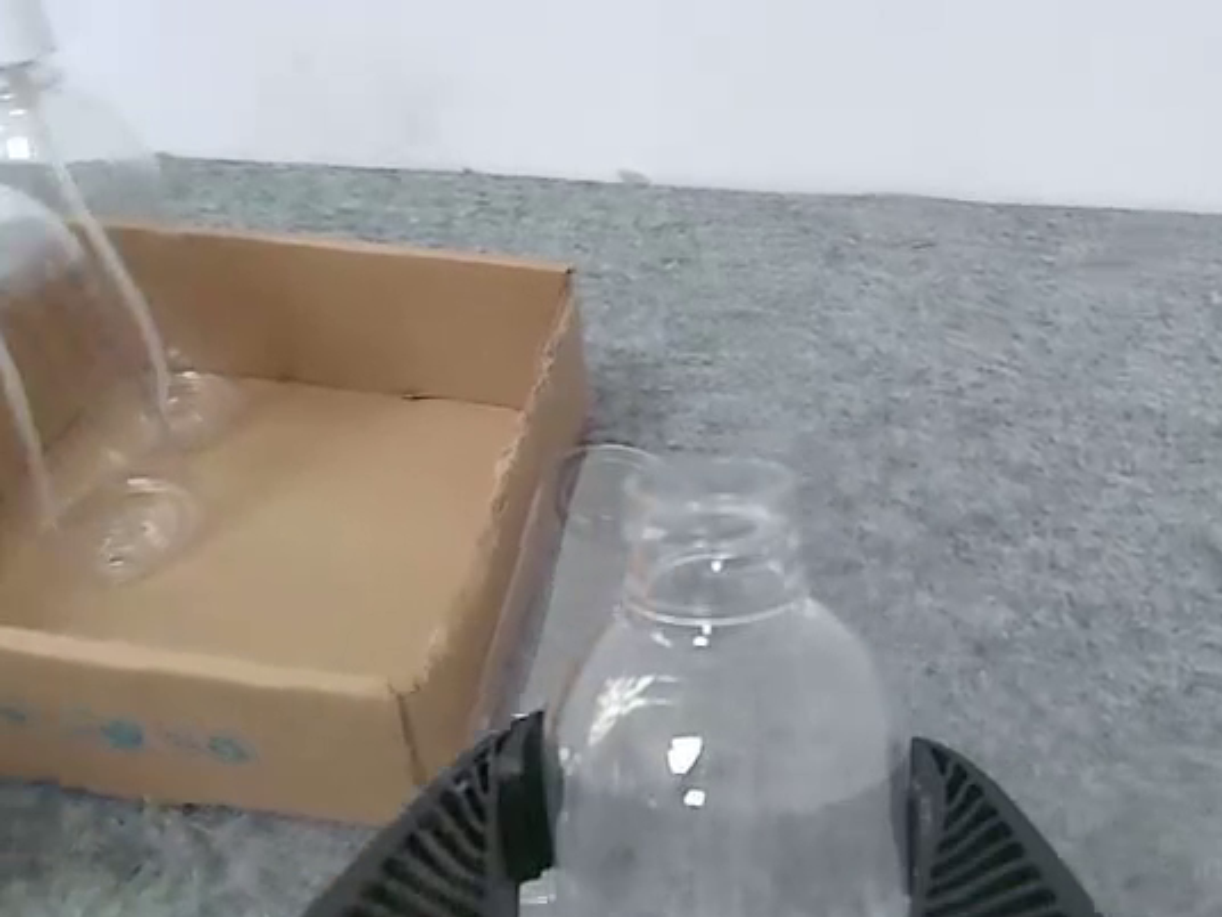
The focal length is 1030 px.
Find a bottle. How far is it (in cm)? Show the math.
Location: (732, 879)
Edge pixels: (564, 775), (901, 775)
Size in the image = 901 - 564 = 337 px
Physical size ≈ 4.0 cm
Distance from the camera = focal length * physical size / size in the image = 1030 * 4.0 / 337 = 12.2 cm
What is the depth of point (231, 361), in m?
0.329
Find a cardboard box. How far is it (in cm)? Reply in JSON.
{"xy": [343, 534], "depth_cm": 29.2}
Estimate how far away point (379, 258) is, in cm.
29.7
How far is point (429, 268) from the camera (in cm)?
29.8
